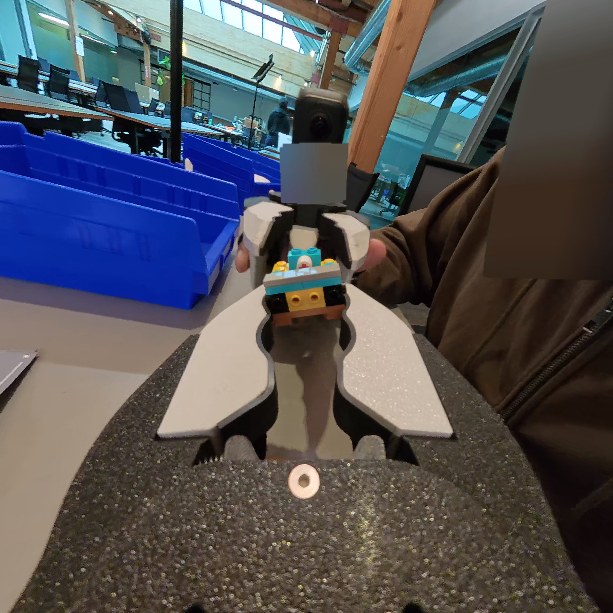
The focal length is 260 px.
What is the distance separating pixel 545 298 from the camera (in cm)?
23.8

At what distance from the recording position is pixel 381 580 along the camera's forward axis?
39mm

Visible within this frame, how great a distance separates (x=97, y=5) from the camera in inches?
184.99

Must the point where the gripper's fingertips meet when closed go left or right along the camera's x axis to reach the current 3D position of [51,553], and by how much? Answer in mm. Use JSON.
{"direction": "left", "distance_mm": 43}

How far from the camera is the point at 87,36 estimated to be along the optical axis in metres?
4.88

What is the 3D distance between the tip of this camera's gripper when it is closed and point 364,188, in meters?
0.96

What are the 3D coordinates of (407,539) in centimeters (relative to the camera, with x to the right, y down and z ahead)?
(1.7, 3.9, 4.3)

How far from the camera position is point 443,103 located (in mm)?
4172

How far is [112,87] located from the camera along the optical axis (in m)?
3.50

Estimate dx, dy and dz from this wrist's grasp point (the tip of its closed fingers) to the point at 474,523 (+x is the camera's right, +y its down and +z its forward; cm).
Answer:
(2.9, 4.7, -10.0)

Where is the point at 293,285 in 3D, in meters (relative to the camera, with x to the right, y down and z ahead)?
(-0.006, -0.009, 0.108)

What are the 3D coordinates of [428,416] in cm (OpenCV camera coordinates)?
(3.1, 2.8, 6.6)

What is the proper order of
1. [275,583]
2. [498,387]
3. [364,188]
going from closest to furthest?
1. [275,583]
2. [498,387]
3. [364,188]

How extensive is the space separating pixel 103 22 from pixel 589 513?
8.35 m

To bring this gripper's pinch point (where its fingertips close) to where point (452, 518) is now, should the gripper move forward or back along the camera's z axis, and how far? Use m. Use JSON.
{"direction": "back", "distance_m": 0.099}

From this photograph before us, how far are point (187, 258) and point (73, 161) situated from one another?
0.29 metres

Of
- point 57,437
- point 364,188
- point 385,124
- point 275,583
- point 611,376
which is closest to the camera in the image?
point 275,583

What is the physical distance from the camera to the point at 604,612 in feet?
0.53

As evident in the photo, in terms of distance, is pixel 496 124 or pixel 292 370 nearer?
pixel 292 370

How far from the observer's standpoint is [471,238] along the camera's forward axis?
1.058 feet

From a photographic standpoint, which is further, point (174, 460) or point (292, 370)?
point (292, 370)

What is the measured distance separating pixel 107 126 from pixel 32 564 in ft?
19.00

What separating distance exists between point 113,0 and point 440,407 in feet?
25.67

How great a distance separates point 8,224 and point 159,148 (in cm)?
475.1

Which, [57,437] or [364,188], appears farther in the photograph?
[364,188]

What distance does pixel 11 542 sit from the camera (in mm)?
113
